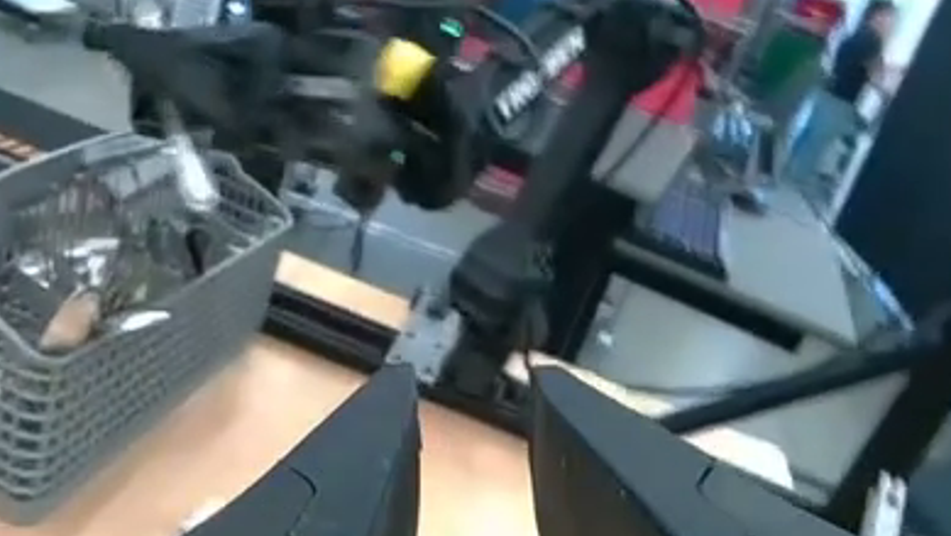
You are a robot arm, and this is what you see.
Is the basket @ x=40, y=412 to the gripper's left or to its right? left
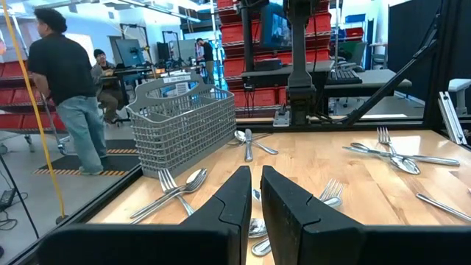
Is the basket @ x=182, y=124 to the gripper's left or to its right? left
